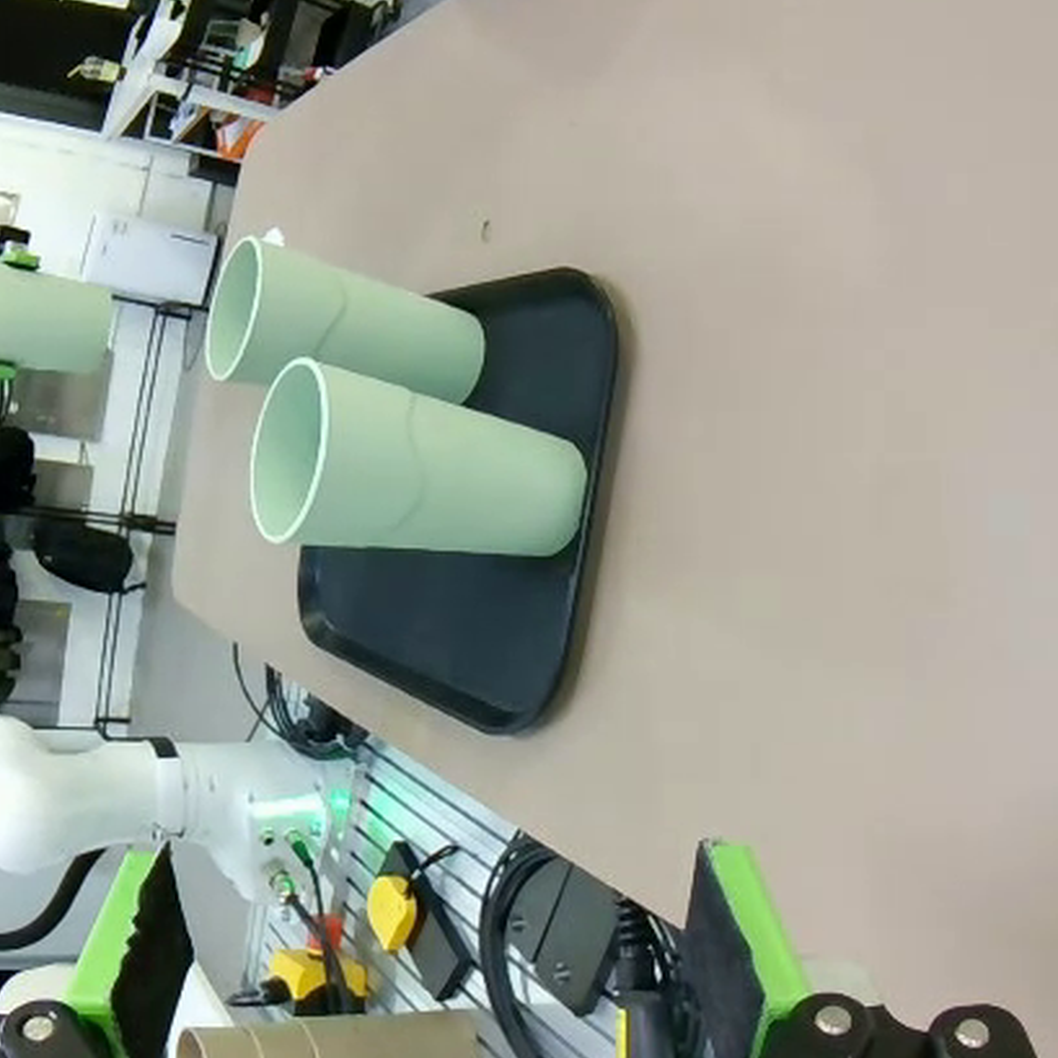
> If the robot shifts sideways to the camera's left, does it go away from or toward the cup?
toward
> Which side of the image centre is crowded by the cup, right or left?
left
